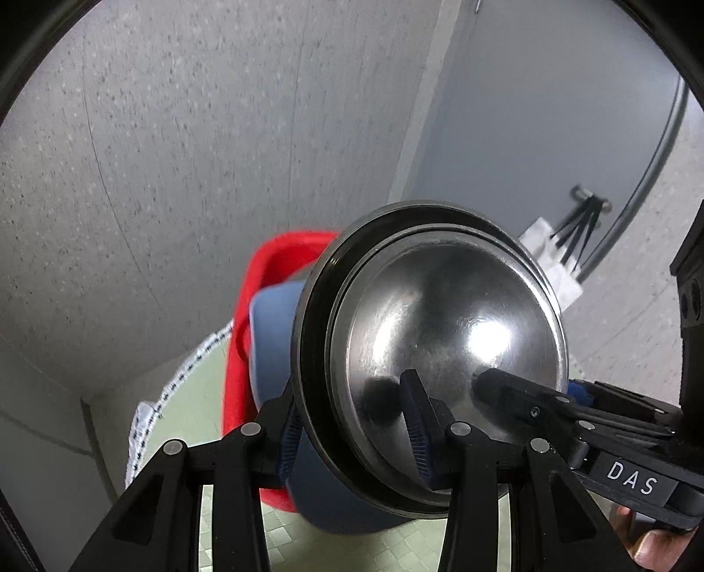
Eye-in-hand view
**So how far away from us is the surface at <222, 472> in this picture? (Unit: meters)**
The surface at <222, 472> sits about 0.053 meters away.

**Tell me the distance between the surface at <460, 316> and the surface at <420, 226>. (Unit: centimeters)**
I'd say 5.1 centimeters.

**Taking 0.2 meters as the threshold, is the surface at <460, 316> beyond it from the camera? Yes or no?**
No

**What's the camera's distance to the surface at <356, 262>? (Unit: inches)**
Maybe 4.5 inches.

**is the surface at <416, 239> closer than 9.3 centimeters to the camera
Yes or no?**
No

